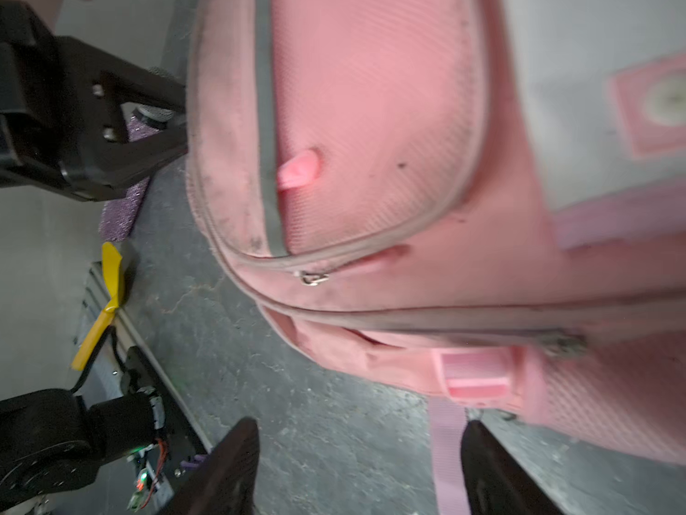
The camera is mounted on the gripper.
What's the depth of the surface at (174, 257) in this frame? Tell me briefly. Answer: I'd say 41.3 cm.
What depth would a depth sensor at the camera report for the surface at (309, 143)? Tell me briefly. Answer: Depth: 14.5 cm.
Between the surface at (437, 417) and the surface at (581, 480), which is at greater depth? Tell me briefly. Answer: The more distant is the surface at (437, 417).
What's the camera's distance to the surface at (11, 25)? Tell me briefly. Answer: Around 14.7 cm.
